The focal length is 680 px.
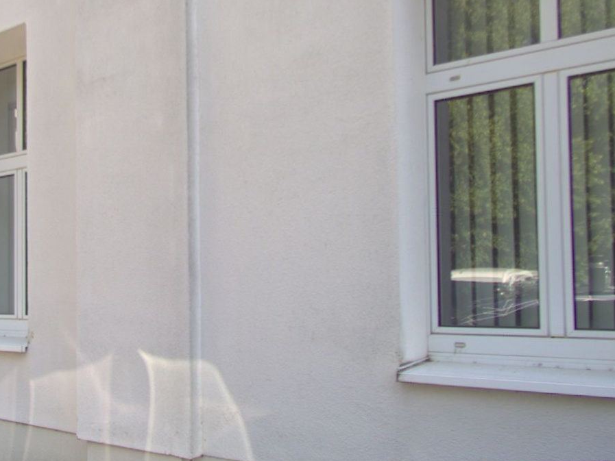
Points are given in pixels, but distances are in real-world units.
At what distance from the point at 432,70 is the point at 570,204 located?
897mm

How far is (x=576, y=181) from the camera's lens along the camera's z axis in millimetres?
3375

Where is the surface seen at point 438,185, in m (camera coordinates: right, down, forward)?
(0.61, -0.21, 3.58)

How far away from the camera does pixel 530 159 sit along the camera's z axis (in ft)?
13.1

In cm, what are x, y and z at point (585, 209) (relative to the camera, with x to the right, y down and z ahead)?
(120, -8, 339)

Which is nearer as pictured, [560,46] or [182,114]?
[560,46]

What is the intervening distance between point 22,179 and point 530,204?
355 centimetres

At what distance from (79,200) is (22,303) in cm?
131

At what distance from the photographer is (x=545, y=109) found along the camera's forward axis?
344 cm

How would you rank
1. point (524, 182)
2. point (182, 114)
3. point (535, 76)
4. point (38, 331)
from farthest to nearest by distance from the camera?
point (38, 331) → point (524, 182) → point (182, 114) → point (535, 76)

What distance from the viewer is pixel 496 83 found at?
3552 mm

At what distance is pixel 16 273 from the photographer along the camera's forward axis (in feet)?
16.5

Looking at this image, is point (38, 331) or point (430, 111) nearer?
point (430, 111)

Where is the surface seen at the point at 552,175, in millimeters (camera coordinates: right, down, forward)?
(1228, -270, 3923)

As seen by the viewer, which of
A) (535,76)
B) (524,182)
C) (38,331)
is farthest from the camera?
(38,331)

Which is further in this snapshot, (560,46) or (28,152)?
(28,152)

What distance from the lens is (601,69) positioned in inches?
133

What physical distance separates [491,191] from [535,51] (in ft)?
2.50

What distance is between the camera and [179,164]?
3761mm

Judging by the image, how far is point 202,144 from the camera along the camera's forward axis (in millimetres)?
3836

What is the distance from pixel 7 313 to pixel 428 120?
4002 millimetres

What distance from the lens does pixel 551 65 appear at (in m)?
3.43

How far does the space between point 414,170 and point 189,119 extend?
1.22m
